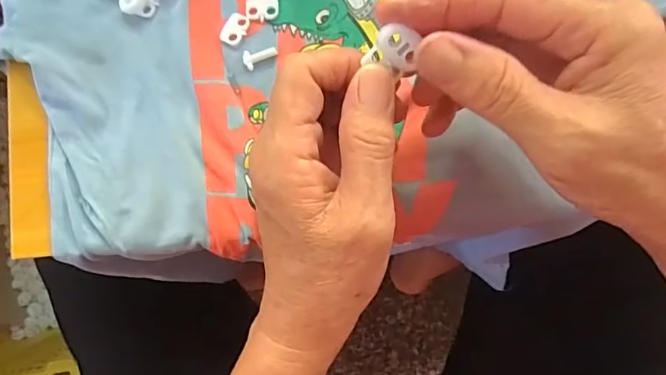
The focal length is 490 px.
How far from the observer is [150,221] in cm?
25.8

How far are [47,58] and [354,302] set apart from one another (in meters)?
0.21

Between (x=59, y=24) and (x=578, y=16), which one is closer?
(x=578, y=16)

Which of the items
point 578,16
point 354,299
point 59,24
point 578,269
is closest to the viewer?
point 578,16

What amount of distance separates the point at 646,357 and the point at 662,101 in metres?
0.24

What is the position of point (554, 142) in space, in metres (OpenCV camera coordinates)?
(0.078, -0.016, 0.179)

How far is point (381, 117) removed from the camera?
19.9 cm

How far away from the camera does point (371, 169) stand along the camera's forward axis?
193 mm

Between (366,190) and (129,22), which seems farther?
(129,22)

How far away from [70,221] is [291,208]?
0.464 ft

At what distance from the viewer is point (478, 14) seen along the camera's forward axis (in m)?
0.19

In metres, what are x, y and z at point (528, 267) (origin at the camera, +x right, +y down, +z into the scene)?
(0.148, 0.061, 0.385)

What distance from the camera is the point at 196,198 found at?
25.8 centimetres

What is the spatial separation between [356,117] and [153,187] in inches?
5.07

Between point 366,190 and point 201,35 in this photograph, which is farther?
point 201,35

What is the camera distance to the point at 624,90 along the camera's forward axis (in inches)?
6.91

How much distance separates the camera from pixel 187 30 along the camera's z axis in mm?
271

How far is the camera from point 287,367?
0.22m

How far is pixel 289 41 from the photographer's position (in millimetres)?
270

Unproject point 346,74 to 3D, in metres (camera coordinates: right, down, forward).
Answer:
(0.005, -0.047, 0.202)

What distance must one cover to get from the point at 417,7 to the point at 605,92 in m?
0.07

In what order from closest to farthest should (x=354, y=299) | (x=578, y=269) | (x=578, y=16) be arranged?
(x=578, y=16), (x=354, y=299), (x=578, y=269)

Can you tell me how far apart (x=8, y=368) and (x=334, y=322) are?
0.75 meters
